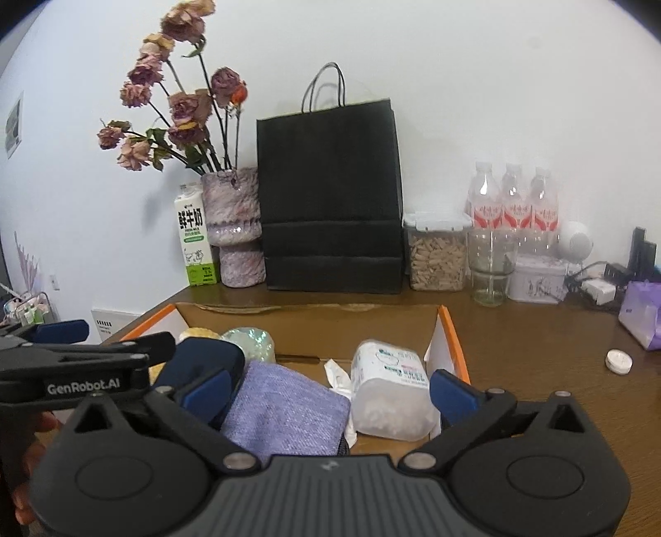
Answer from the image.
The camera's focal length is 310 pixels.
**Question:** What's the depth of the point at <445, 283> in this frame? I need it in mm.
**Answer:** Looks like 502 mm.

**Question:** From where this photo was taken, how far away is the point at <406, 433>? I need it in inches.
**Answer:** 8.7 in or so.

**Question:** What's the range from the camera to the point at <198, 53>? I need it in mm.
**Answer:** I'd estimate 312 mm.

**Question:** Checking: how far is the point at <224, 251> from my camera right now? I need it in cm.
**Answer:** It's about 59.9 cm away.

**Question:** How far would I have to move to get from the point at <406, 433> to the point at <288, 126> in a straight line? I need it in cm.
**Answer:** Just about 49.6 cm.

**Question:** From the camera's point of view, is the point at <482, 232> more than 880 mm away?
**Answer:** no

